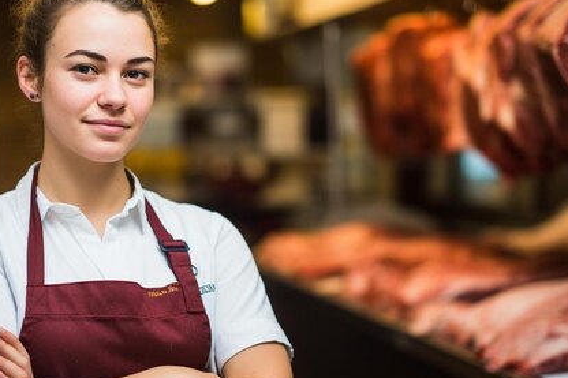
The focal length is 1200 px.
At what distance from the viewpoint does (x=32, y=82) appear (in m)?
1.90

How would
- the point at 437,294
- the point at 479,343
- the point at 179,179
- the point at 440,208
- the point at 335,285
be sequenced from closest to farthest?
the point at 479,343 → the point at 437,294 → the point at 335,285 → the point at 440,208 → the point at 179,179

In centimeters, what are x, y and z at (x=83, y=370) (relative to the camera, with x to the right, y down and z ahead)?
(-31, 28, 182)

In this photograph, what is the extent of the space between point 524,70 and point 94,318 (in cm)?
176

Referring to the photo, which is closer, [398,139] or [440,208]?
[398,139]

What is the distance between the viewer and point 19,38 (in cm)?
195

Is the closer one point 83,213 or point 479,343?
point 83,213

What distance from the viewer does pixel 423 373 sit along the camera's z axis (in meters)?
3.76

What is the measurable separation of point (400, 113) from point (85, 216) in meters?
2.91

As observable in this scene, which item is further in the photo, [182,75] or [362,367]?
[182,75]

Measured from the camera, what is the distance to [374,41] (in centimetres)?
494

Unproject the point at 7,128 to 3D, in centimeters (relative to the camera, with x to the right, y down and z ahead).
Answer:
(-236, -51, 1022)

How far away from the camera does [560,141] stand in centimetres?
315

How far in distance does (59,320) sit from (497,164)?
7.27 feet

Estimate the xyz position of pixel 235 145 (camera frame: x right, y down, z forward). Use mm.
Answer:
(-368, -332, 9146)

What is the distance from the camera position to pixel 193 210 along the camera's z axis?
206 cm

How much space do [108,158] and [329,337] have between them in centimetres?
285

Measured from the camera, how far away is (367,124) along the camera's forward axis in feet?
16.8

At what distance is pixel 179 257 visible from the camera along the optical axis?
193 centimetres

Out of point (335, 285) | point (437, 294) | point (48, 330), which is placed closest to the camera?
point (48, 330)

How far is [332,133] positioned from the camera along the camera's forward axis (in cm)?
541

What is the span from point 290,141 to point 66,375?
7.29m

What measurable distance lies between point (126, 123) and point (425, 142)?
9.51 feet
